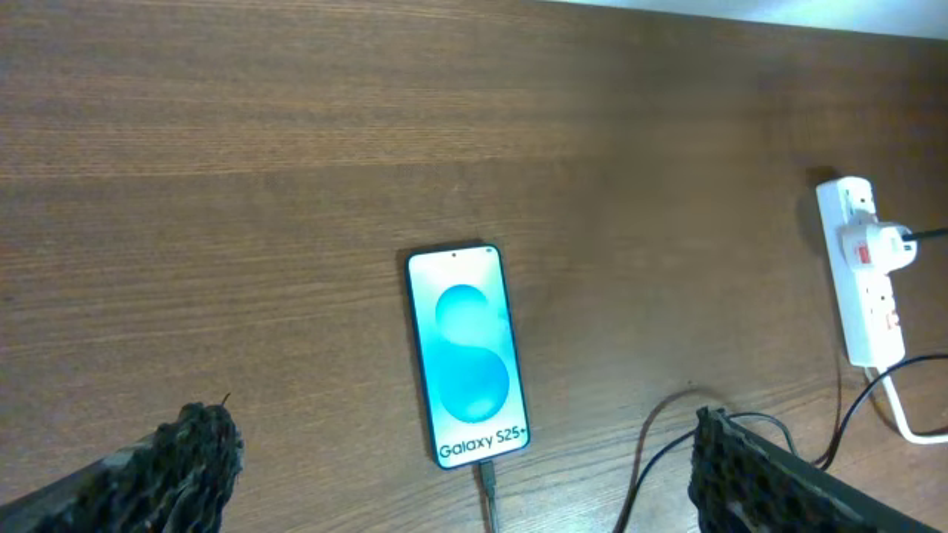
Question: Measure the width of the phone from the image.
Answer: Around 0.075 metres across.

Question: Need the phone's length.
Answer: It's 0.157 metres long.

